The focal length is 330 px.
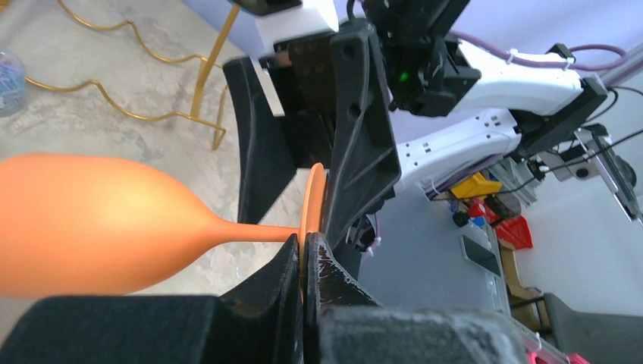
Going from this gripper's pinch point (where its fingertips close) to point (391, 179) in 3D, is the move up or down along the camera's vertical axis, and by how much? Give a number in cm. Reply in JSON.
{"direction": "up", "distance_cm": 2.9}

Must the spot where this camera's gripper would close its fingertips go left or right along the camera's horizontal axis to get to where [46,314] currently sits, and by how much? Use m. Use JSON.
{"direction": "left", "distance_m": 0.021}

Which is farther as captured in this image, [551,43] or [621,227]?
[621,227]

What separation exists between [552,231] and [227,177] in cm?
302.8

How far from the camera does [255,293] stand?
81 millimetres

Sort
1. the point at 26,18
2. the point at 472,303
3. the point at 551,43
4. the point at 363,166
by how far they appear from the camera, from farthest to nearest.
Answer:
the point at 472,303
the point at 551,43
the point at 26,18
the point at 363,166

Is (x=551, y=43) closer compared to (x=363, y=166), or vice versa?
(x=363, y=166)

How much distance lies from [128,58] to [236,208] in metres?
0.29

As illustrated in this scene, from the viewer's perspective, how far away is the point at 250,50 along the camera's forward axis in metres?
0.75

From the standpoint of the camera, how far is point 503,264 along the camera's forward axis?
2.65m

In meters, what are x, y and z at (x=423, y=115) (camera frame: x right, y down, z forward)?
(0.094, -0.067, 0.316)

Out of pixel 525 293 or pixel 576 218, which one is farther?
pixel 576 218

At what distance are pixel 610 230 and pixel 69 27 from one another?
3153mm

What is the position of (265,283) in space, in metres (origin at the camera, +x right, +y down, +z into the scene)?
(-0.017, 0.027, 0.088)

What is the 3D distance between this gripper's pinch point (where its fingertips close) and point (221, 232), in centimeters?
5.1

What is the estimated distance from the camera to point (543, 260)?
2611 mm

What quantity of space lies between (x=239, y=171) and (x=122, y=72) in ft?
0.74

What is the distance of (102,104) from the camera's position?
1.445ft

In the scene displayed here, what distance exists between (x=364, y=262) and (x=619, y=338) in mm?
2197

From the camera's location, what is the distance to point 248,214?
0.23 metres

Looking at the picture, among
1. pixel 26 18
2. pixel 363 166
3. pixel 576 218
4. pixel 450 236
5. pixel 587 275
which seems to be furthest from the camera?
pixel 576 218

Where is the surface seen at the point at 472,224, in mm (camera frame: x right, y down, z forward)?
(413, 112, 917)

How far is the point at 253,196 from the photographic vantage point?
0.23m

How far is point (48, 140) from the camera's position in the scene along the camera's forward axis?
1.236 ft

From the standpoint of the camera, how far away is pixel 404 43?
259 millimetres

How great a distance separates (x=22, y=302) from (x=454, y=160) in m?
0.52

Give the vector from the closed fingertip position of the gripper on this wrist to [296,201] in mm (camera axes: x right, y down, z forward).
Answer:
(-45, 3, 422)
